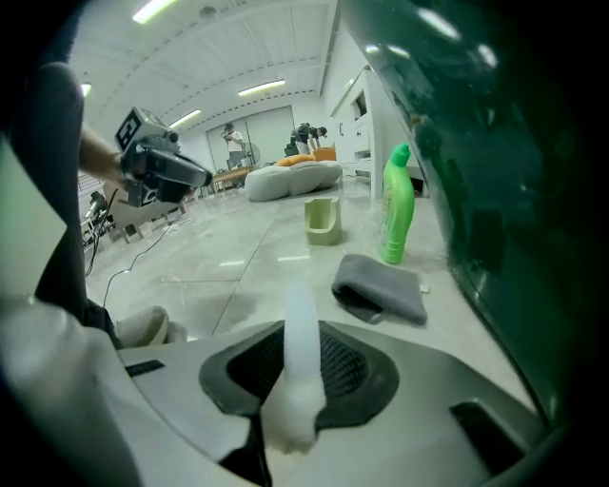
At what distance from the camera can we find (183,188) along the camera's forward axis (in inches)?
7.52

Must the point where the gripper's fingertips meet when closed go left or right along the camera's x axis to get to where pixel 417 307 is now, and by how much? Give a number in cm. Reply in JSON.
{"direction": "right", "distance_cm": 16.9}

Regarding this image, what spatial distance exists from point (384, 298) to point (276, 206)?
0.834 metres

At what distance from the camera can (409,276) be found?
0.771 ft

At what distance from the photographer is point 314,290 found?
25.6cm

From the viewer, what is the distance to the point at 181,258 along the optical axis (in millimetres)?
450

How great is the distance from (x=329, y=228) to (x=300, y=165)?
2.577 feet

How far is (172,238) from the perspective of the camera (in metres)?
0.709

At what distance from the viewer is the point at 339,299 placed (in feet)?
0.714

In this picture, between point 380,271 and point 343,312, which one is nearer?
point 343,312

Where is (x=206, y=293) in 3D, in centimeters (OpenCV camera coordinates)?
(-22.6, 10.3, 27.8)

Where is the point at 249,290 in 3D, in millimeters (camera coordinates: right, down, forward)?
(-115, 88, 275)

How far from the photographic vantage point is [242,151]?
2.699m

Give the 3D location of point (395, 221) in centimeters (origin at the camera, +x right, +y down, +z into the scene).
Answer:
(16.4, -4.9, 23.7)

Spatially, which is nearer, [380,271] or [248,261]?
[380,271]

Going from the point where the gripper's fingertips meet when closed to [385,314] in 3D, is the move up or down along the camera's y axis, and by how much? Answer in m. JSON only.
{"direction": "down", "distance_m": 0.047}

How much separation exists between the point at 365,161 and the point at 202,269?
1044mm

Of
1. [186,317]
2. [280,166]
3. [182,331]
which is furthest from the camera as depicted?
[280,166]

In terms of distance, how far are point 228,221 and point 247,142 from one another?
5.256 meters

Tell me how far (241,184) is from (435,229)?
3.759 meters

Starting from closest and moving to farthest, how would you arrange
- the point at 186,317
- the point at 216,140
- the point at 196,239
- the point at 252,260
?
the point at 186,317 < the point at 252,260 < the point at 196,239 < the point at 216,140

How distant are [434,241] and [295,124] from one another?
5404 mm

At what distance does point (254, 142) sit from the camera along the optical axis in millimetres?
4244

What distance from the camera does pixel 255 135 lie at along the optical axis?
4.118 metres

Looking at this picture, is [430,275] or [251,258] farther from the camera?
[251,258]

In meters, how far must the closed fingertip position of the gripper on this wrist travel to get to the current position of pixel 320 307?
0.127

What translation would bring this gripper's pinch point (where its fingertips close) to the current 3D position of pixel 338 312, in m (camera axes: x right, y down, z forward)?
(0.056, 0.047, 0.101)
